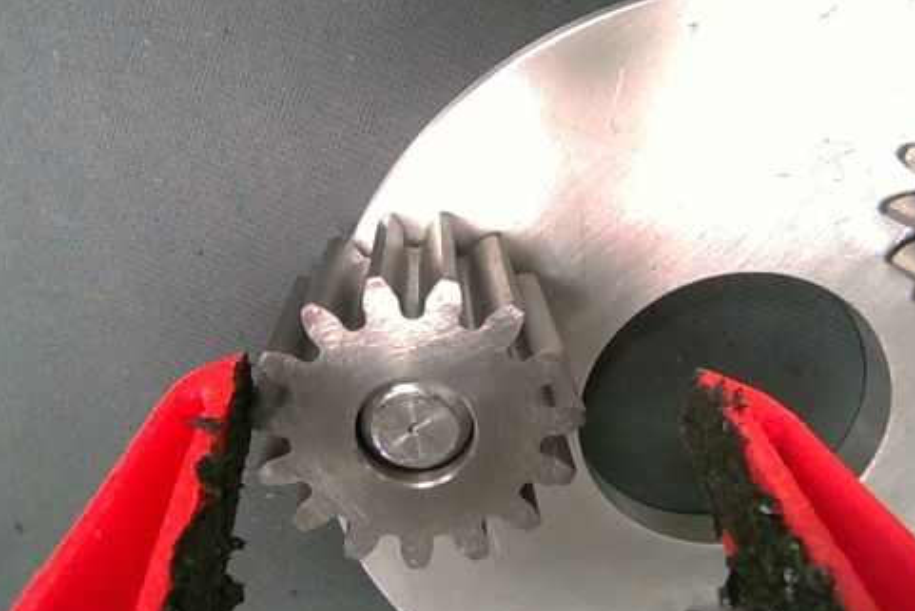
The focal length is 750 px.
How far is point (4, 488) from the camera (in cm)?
14.1
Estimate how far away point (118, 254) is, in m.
0.13
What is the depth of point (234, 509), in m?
0.08
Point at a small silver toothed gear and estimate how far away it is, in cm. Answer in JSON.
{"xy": [419, 400], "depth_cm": 8.8}
